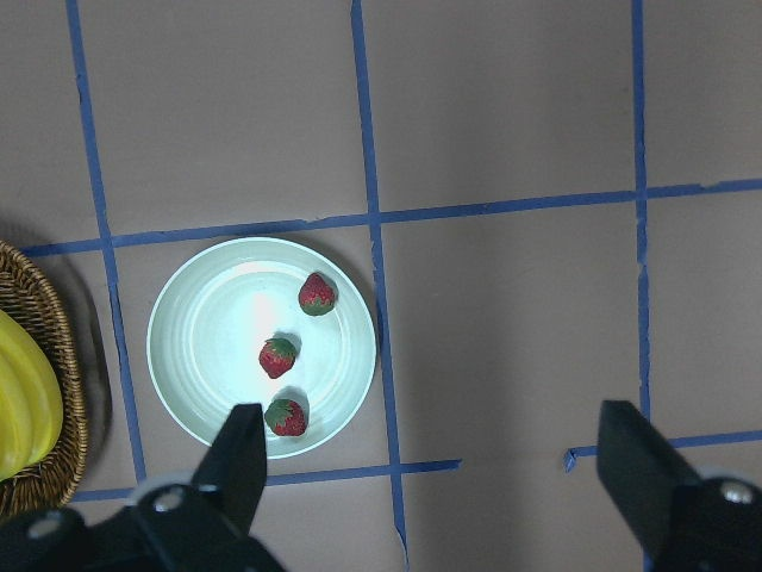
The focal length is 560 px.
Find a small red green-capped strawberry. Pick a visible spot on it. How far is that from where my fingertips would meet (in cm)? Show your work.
Where the fingertips would meet: pixel (430, 419), depth ~ 15.9 cm
Small red green-capped strawberry: pixel (283, 416), depth ~ 48.5 cm
Forward = object depth - fingertip depth = 48.5 - 15.9 = 32.6 cm
Right of the fingertips ~ -10.4 cm
Down from the fingertips ~ 7.7 cm
Straight-line distance = sqrt(forward**2 + right**2 + down**2) = sqrt(32.6**2 + (-10.4)**2 + 7.7**2) = 35.1 cm
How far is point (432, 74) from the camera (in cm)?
47.9
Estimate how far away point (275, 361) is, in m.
0.48
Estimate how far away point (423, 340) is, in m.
0.51
